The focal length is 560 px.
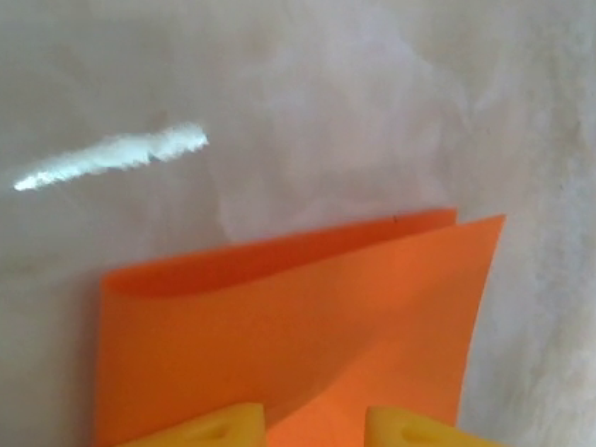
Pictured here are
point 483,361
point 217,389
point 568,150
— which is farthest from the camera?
point 568,150

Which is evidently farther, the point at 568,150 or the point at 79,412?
the point at 568,150

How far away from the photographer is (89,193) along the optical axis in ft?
0.245

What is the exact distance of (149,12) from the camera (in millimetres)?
78

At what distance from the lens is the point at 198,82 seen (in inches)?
3.33

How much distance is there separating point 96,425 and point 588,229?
0.192 m

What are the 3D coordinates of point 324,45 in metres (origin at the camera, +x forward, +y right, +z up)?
(0.102, 0.005, 0.033)

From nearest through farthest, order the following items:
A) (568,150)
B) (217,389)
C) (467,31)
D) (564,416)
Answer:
(217,389), (467,31), (568,150), (564,416)

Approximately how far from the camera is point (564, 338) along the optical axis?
0.202 meters

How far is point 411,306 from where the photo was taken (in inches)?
5.07

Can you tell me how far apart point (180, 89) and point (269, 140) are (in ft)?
0.062

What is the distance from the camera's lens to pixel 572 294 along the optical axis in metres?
0.203

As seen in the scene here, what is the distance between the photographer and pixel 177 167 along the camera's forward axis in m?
0.084

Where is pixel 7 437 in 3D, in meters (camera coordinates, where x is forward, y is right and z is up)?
(0.070, -0.037, -0.027)

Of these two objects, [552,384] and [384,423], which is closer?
[384,423]

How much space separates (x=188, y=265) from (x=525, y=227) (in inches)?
4.76

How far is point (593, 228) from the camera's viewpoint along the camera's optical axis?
213 mm

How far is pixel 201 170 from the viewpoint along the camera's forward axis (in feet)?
0.284

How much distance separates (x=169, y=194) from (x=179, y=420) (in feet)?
0.115

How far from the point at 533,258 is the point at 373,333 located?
0.081 metres

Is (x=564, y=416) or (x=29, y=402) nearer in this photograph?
(x=29, y=402)

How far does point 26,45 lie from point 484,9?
11.3cm

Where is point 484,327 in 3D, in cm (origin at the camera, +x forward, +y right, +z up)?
(15.7, 5.3, -3.0)
